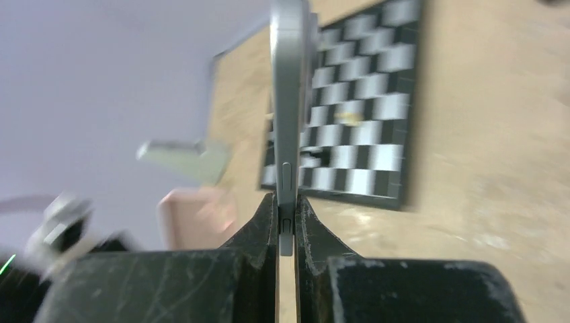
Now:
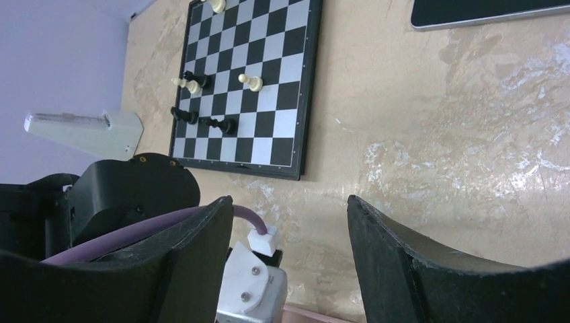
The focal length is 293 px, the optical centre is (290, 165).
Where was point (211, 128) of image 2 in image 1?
[304, 158]
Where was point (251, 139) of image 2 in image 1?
[348, 170]
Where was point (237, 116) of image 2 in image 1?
[332, 148]
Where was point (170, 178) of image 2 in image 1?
moved
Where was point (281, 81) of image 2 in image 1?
[380, 118]
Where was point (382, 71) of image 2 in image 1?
[489, 110]
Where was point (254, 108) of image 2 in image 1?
[350, 142]
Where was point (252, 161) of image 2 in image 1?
[348, 191]
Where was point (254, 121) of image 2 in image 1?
[351, 153]
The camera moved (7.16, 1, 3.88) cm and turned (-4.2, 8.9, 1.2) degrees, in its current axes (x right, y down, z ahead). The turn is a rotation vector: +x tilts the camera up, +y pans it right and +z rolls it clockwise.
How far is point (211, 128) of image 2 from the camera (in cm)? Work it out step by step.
In image 1: (304, 158)
Lens distortion: small
Corrected for the turn = (304, 158) rotated by (4.2, -8.9, -1.2) degrees = (258, 136)
Parallax in x = 258 − 211 = 47 px
Pixels from centre = 258 − 290 = -32 px
Depth = (focal length × move right − pixels from centre × move ahead) ÷ parallax = (293 × 7.16 − (-32) × 3.88) ÷ 47 = (2097.88 − (-124.16)) ÷ 47 = 2222.04 ÷ 47 = 47.3 cm
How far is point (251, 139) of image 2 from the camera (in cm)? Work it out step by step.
In image 1: (348, 170)
Lens distortion: small
Corrected for the turn = (348, 170) rotated by (4.2, -8.9, -1.2) degrees = (302, 148)
Parallax in x = 302 − 251 = 51 px
Pixels from centre = 302 − 290 = 12 px
Depth = (focal length × move right − pixels from centre × move ahead) ÷ parallax = (293 × 7.16 − 12 × 3.88) ÷ 51 = (2097.88 − 46.56) ÷ 51 = 2051.32 ÷ 51 = 40.2 cm
